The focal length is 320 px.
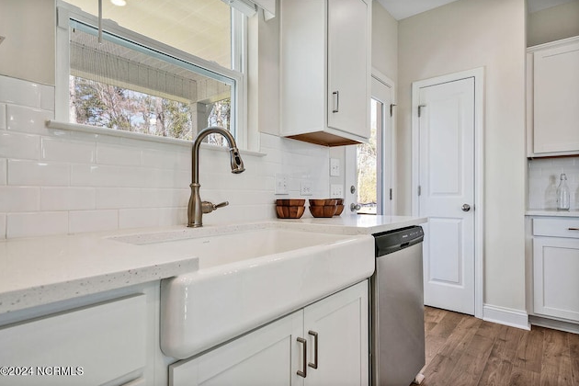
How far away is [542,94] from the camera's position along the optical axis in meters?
2.60

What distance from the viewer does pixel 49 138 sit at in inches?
40.6

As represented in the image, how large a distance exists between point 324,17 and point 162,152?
3.74 feet

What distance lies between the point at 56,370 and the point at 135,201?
0.85 meters

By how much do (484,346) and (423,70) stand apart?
2.38 meters

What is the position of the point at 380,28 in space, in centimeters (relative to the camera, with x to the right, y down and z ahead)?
(84, -152, 296)

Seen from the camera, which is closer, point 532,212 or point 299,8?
point 299,8

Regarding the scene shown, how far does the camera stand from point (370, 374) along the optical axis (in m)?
1.31

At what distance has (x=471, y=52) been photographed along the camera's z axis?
2.80 metres

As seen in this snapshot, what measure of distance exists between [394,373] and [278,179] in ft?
3.67

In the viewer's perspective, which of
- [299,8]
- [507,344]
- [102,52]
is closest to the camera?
[102,52]

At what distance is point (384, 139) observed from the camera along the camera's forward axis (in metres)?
3.06

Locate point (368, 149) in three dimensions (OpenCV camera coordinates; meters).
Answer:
(0.70, -0.39, 2.85)

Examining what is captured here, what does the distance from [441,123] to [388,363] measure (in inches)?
89.4

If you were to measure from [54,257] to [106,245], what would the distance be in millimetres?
149

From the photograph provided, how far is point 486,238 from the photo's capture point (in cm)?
269

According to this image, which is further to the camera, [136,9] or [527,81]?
[527,81]

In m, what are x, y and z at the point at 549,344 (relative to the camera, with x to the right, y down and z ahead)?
(1.80, 1.05, 2.22)

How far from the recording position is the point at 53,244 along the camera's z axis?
0.82 m

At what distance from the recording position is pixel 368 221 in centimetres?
158

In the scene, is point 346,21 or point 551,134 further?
point 551,134

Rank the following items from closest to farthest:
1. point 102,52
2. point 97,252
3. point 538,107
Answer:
point 97,252 < point 102,52 < point 538,107

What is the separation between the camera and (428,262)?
9.70 feet
